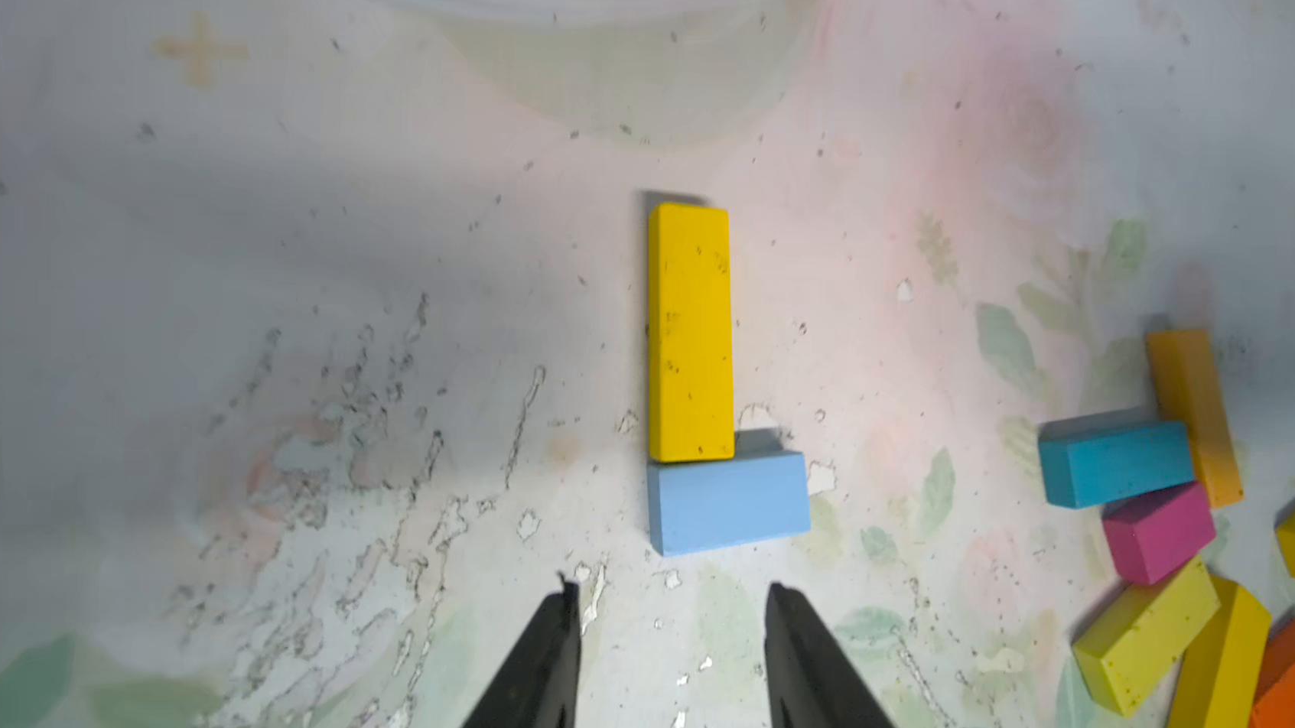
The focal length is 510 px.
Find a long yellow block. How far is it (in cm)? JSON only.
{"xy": [691, 330], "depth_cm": 19.2}
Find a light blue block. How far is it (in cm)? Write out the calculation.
Location: (729, 504)
Opposite edges: (649, 510), (807, 494)
Size in pixels = √((807 - 649)² + (510 - 494)²) = 159 px
Actual size ≈ 6.1 cm
Depth = focal length × actual size / size in pixels = 510 × 6.1 / 159 = 19.6 cm
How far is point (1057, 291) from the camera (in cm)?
27.6
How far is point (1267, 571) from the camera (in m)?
0.303
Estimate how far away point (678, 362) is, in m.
0.189
